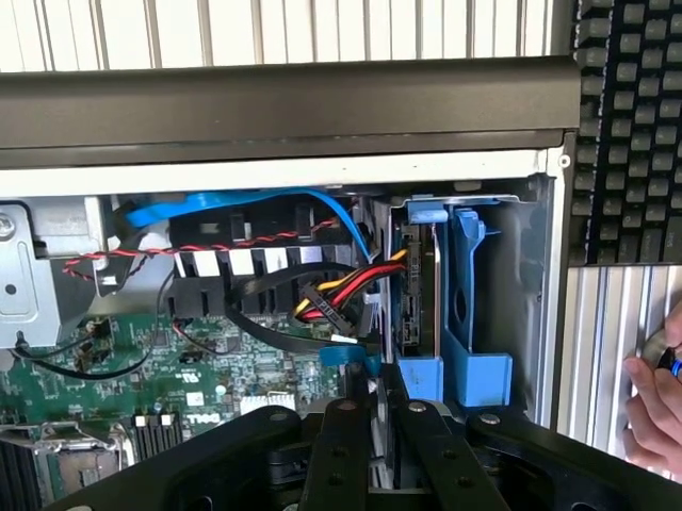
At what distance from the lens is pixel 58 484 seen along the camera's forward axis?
358mm

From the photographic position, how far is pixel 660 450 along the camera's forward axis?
351mm

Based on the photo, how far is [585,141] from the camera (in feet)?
1.008

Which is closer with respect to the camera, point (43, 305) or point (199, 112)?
point (199, 112)

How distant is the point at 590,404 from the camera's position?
0.390 m

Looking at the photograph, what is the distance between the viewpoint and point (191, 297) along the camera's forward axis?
255 millimetres

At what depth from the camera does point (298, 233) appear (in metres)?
0.233

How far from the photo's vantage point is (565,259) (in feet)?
0.596

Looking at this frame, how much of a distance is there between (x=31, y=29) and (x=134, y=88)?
0.789 feet

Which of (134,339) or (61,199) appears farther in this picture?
(134,339)

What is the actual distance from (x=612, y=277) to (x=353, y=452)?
1.211 ft

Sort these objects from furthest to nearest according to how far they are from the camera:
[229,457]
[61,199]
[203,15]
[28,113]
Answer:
[203,15] > [61,199] > [28,113] > [229,457]

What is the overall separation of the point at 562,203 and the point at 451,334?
90 millimetres

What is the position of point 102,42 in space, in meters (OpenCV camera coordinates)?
(-0.181, -0.167, 0.316)

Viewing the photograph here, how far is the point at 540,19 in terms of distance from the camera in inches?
12.78

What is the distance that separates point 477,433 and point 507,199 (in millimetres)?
129

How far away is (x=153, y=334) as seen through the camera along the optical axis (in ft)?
1.106

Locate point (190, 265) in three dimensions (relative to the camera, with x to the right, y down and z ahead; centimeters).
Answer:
(-9.0, 0.3, 25.0)

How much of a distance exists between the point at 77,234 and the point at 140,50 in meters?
0.166

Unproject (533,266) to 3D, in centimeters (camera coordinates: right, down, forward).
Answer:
(9.5, 0.3, 20.5)

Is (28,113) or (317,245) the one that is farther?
(317,245)

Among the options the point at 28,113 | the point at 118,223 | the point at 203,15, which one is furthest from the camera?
the point at 203,15

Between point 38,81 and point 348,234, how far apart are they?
157mm
